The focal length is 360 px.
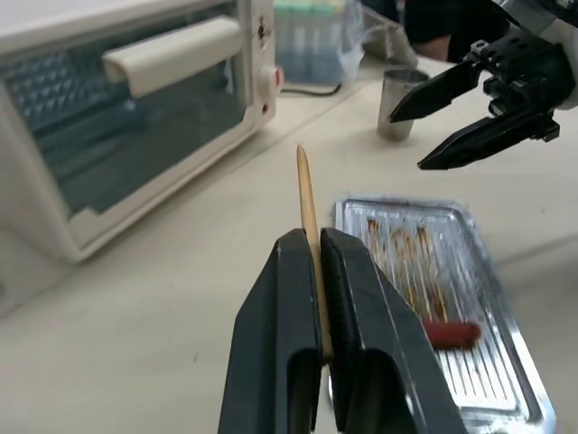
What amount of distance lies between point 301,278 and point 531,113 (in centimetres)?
24.4

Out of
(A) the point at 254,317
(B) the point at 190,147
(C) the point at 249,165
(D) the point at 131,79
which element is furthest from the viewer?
(C) the point at 249,165

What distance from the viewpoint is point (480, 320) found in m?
0.282

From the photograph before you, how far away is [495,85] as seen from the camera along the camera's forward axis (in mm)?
256

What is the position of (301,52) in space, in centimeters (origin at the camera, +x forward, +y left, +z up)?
(62.3, -3.4, 29.0)

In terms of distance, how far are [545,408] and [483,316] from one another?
73 millimetres

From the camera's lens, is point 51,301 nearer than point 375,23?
Yes

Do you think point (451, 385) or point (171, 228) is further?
point (171, 228)

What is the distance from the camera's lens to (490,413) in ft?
0.752

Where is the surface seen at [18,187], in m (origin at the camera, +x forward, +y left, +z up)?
(0.235, 0.175, 0.020)

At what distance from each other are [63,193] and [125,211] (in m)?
0.060

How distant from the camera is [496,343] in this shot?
26.4 centimetres

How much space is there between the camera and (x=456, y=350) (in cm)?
26.0

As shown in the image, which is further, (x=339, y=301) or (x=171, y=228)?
(x=171, y=228)

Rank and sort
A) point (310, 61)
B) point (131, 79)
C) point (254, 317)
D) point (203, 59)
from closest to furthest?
1. point (254, 317)
2. point (131, 79)
3. point (203, 59)
4. point (310, 61)

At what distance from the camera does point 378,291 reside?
6.8cm

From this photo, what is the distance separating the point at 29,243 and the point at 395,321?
301 mm

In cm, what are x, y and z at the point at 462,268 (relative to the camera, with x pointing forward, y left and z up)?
(32.4, -16.7, -4.8)

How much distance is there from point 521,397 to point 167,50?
33.8 cm

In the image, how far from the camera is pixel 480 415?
22.8 cm

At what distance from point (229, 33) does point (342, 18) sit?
1.239 ft

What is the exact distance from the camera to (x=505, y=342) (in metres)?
0.262

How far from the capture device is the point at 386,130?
492 millimetres
